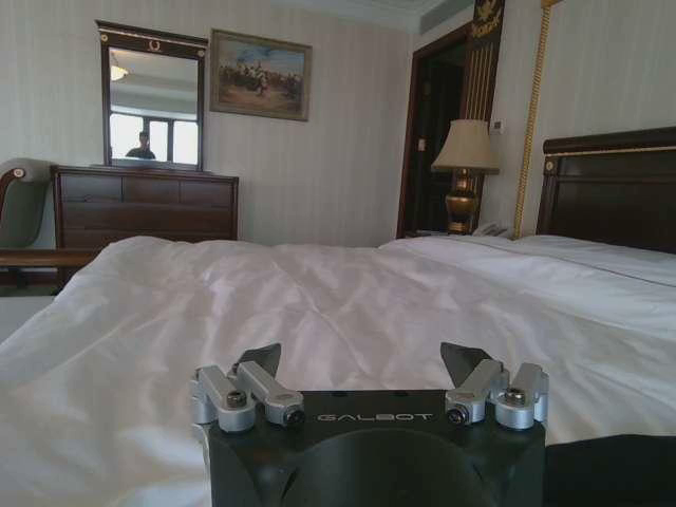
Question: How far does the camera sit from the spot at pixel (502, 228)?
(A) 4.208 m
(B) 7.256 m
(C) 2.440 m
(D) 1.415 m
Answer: (C)

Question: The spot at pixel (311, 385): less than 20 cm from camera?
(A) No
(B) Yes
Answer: (A)

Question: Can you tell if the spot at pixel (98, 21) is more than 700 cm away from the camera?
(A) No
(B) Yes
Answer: (A)

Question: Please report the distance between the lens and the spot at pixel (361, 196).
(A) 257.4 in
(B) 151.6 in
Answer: (B)

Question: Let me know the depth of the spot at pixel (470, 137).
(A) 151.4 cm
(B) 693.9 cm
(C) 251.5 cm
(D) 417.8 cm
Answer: (C)

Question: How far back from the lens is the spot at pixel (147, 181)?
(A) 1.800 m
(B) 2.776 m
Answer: (B)

